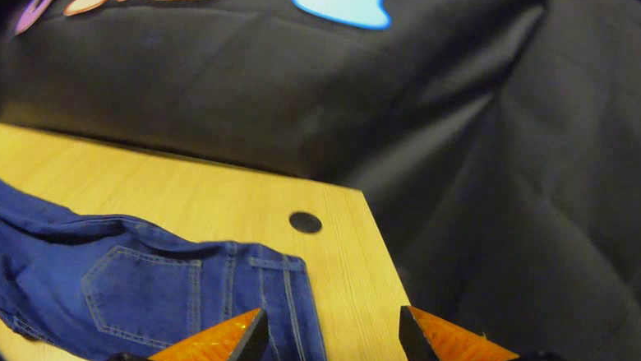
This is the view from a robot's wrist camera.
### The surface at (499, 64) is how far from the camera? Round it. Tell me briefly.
Looks like 46cm.

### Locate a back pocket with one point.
(144, 297)

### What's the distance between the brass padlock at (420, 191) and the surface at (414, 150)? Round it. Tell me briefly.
I don't see a brass padlock.

